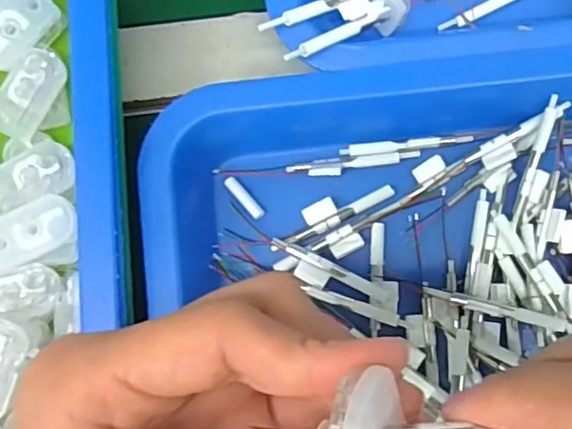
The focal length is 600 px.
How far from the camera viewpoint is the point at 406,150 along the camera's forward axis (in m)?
0.267

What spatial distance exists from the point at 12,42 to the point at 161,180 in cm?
8.4

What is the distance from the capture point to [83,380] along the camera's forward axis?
13.1cm

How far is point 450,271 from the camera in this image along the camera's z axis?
0.843ft

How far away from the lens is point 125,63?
0.298 metres

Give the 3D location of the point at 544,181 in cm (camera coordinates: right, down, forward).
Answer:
(11.4, -1.4, 25.2)

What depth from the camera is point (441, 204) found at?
0.852 feet

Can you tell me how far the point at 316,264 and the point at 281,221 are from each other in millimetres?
27

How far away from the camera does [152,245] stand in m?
0.253

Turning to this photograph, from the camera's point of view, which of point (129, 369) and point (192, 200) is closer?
point (129, 369)

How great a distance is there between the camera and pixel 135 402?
5.18 inches

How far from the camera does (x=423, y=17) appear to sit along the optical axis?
10.89 inches

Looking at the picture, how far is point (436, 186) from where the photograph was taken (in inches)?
10.32

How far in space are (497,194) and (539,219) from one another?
2.1cm

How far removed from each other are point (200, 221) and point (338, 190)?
0.062 metres

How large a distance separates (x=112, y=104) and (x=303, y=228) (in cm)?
9.2

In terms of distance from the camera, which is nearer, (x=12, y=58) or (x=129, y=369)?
(x=129, y=369)

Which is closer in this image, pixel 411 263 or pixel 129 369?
pixel 129 369

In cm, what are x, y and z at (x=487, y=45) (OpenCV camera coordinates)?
(8.7, -7.2, 25.2)

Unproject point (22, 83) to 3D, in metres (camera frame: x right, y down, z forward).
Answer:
(-0.105, -0.053, 0.268)

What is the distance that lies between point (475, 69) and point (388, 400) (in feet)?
0.583
